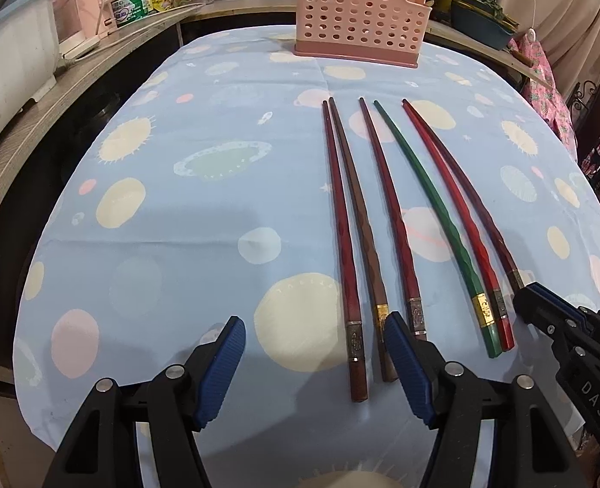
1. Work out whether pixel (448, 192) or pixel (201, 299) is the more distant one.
pixel (448, 192)
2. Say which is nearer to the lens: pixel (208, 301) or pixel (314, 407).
pixel (314, 407)
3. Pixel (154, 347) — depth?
12 cm
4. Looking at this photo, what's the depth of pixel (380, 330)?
12 cm
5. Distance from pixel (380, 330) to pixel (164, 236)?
14 cm
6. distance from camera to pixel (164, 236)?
15 cm
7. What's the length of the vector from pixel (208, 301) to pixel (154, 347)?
4 cm
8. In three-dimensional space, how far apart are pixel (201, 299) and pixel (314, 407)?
8 cm
